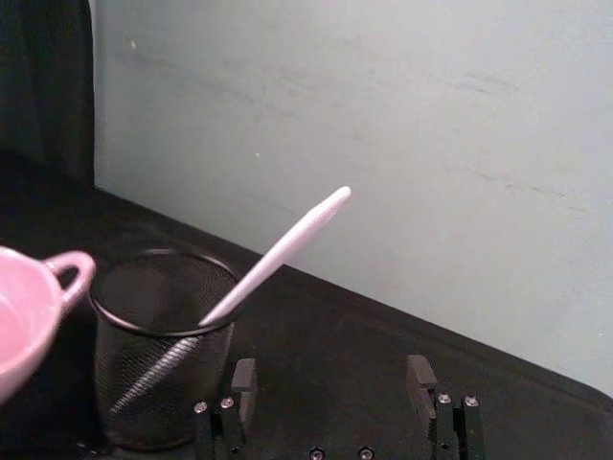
[request] Does point [101, 365] appear closer to the camera than point [209, 132] in this picture?
[reply] Yes.
[request] Does point [279, 432] appear closer to the camera than point [306, 70] in this picture?
[reply] Yes.
[request] Does point [55, 310] appear closer to the camera than point [244, 342] in this picture?
[reply] Yes.
[request] If I'm looking through this camera, how far away is point [515, 445]? No need to be exact.
[reply] It's about 32cm away.
[request] Between point [306, 70] and point [101, 365], how far is it? No need to be exact.
[reply] 62cm
[request] If you stretched a string from point [279, 432] straight to point [209, 132], how long would it be? No need to be exact.
[reply] It's about 66cm.
